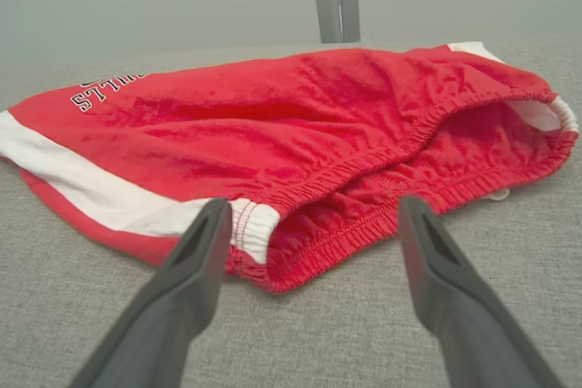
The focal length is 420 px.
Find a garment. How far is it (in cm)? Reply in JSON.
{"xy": [316, 133], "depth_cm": 25.2}
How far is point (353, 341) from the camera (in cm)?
17.4
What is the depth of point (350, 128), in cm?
25.4
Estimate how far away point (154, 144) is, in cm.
25.7
